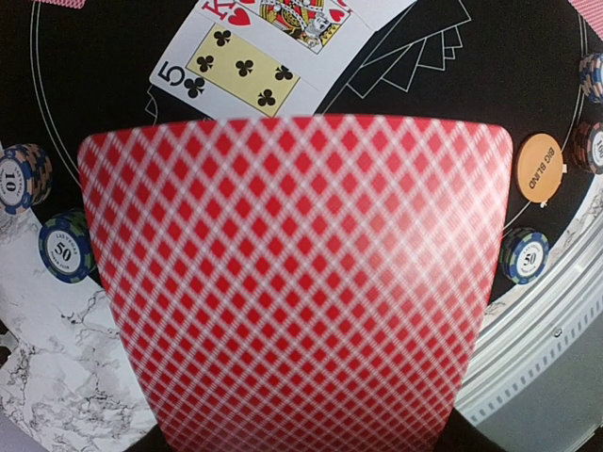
- Please identify which of the spot at 537,241 and the spot at 430,289 is nearest the camera.
- the spot at 430,289
- What's the depth to the spot at 171,32 (cm)?
- roughly 13.7 cm
- Please give distance of the spot at 320,64 from the spot at 171,32. Use cm.
- roughly 8.4 cm
- I'd like to know the distance between the spot at 537,241 and the spot at 430,289. Use cm.
- roughly 19.6 cm
- What depth would a depth sensor at the camera report for the spot at 105,68 (cm)?
- roughly 13.9 cm
- Find the depth of the spot at 475,57. Use cm.
- roughly 15.5 cm
- What's the distance to the spot at 320,64 from the camera position (cm)?
- roughly 15.1 cm
